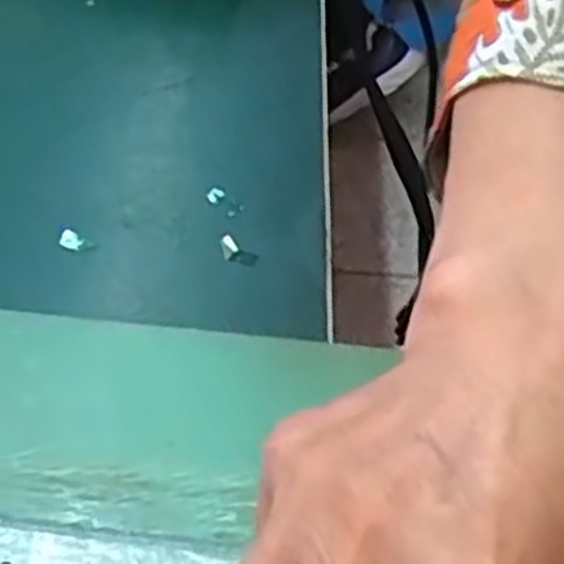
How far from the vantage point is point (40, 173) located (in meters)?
0.381

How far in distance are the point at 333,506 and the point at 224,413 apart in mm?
107

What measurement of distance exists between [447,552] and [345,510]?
0.074 ft

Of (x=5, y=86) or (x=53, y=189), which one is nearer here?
(x=53, y=189)

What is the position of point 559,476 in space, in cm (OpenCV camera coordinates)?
(6.0, 4.2, 22.0)

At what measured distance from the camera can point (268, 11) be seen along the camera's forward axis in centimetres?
48.3

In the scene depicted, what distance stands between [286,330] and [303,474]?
0.124m

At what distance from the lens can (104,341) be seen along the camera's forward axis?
0.329 meters

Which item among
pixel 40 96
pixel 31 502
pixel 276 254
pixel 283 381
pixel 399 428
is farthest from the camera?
pixel 40 96

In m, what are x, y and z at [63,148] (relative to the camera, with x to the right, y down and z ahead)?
(-0.093, -0.056, 0.393)

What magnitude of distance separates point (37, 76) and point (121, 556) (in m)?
0.231

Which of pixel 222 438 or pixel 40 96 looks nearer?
pixel 222 438

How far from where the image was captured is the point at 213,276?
360mm

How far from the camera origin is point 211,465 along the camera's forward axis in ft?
0.991

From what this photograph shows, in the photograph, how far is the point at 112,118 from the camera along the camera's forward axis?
0.409 meters

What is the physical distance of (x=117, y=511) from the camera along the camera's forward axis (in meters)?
0.289

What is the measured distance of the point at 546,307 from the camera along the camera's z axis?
0.256 meters

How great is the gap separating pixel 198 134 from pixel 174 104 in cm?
2.3

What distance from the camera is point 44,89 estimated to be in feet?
1.359

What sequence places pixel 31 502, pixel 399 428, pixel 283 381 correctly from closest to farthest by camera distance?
1. pixel 399 428
2. pixel 31 502
3. pixel 283 381

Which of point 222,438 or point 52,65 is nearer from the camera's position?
point 222,438

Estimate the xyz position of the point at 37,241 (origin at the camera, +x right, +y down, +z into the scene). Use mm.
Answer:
(-94, -16, 358)

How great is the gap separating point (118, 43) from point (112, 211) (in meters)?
0.108
